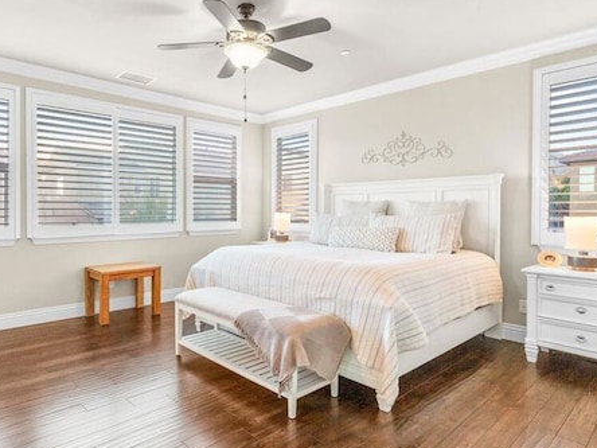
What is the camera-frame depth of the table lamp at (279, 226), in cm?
532.4
